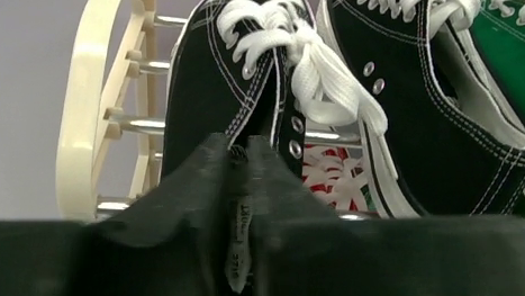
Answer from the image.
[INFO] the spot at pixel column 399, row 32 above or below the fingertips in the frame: above
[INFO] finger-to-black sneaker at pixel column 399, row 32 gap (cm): 13.4
